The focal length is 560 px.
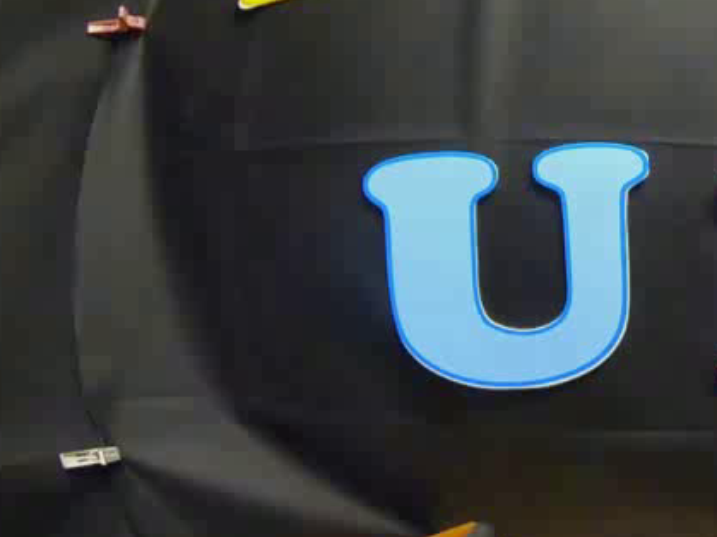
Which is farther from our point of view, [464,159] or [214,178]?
[214,178]

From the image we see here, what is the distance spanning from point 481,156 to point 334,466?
0.531 m

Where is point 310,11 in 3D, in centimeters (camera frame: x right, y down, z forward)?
(-11.1, -40.4, 72.2)

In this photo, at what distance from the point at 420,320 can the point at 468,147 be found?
9.33 inches

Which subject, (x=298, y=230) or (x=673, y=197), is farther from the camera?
(x=298, y=230)

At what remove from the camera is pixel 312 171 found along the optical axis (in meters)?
0.712

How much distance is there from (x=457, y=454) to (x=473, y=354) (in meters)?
0.171

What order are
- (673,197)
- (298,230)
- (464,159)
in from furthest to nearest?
(298,230)
(464,159)
(673,197)

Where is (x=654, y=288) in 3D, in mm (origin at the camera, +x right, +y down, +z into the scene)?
(324, 24, 538)

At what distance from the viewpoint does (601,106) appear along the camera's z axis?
0.550 meters

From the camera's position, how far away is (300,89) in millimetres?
721

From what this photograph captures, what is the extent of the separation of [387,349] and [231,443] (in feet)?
1.068

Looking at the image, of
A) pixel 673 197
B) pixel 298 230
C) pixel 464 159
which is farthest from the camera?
pixel 298 230

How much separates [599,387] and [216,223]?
580 millimetres

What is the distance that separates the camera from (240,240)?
2.527 feet

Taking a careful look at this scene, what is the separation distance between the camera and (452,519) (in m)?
0.725

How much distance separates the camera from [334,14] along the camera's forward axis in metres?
0.704

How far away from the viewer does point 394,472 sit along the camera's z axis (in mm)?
738

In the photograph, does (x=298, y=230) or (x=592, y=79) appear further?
(x=298, y=230)

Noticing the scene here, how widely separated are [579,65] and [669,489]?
62.1cm

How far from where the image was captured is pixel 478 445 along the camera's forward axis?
0.665 metres

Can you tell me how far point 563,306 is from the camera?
583 millimetres

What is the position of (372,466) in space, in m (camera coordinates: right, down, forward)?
(-0.001, 0.312, 0.748)
